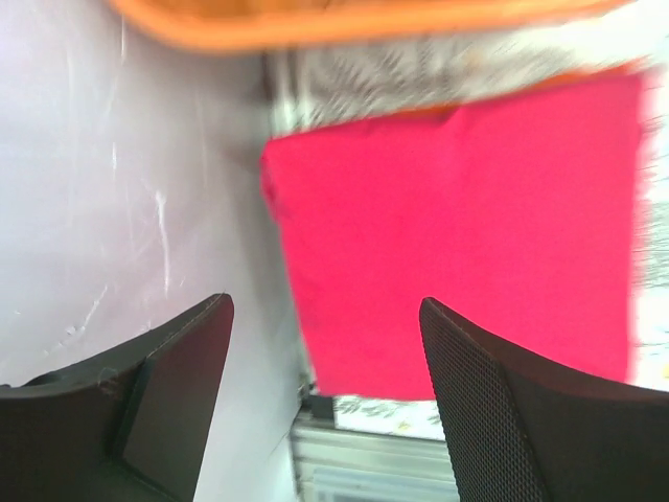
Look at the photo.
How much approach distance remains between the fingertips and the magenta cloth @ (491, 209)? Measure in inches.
4.6 inches
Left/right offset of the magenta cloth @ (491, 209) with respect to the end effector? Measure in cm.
11.2 centimetres right
